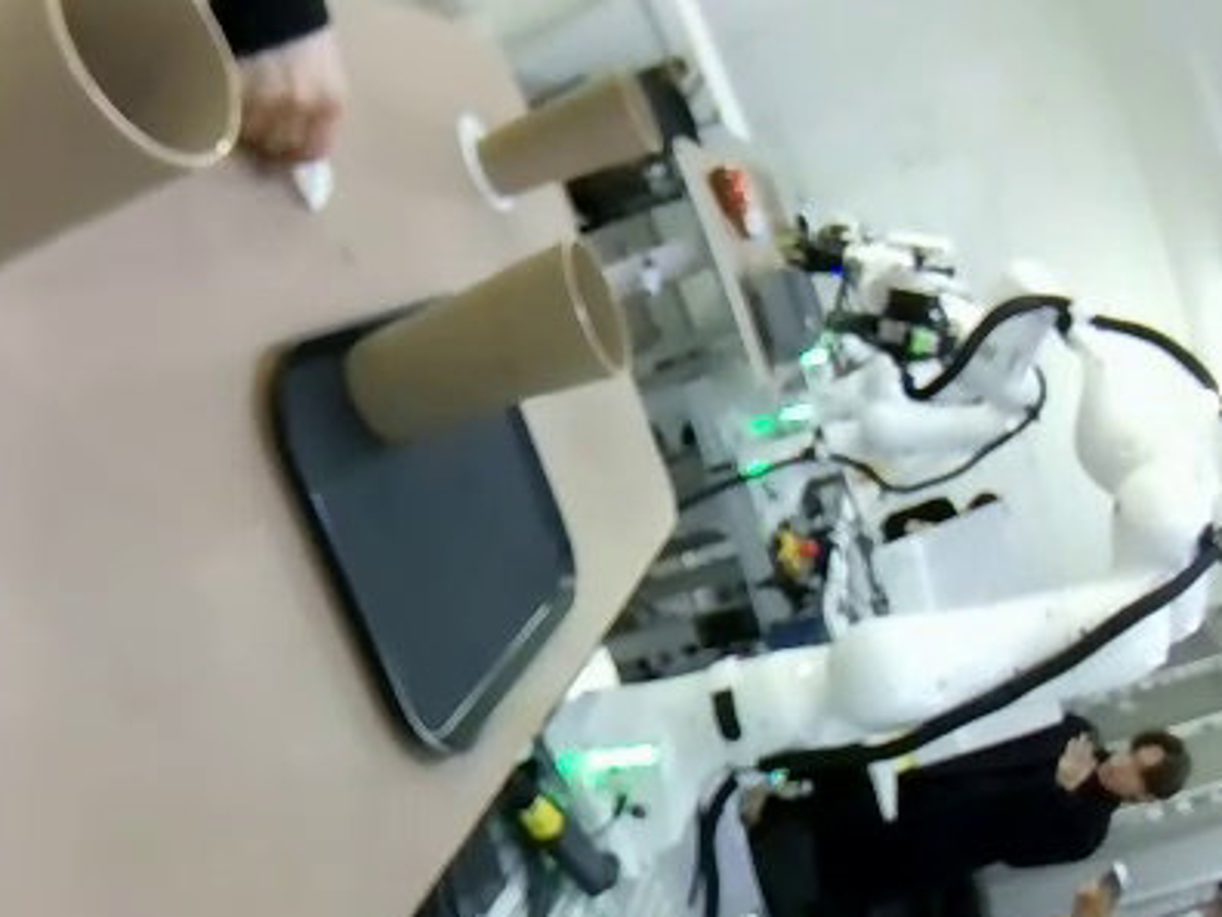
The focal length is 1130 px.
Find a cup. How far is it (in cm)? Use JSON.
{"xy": [541, 328], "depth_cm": 61.1}
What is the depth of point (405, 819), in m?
0.617
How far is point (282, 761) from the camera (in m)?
0.535
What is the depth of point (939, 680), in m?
1.017
